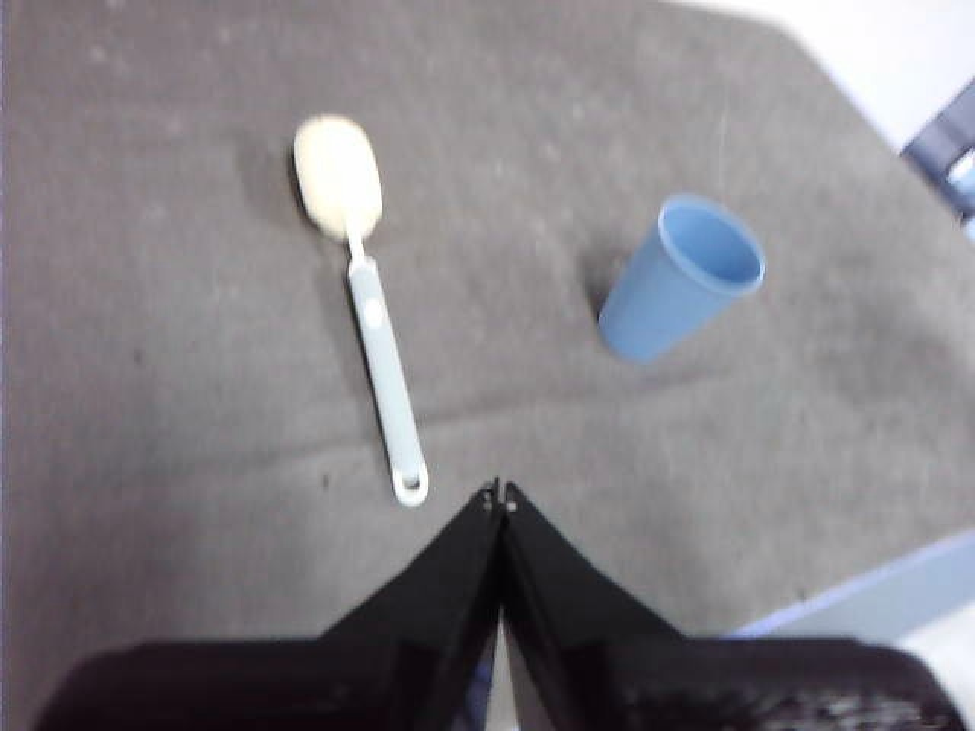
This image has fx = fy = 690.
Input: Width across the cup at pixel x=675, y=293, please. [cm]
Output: Roughly 7.0cm
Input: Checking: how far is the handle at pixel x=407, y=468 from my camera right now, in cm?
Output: Roughly 39.2cm
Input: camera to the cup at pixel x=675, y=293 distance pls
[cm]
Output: Roughly 45.5cm
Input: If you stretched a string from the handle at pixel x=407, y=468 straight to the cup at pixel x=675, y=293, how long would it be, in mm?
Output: Roughly 209mm
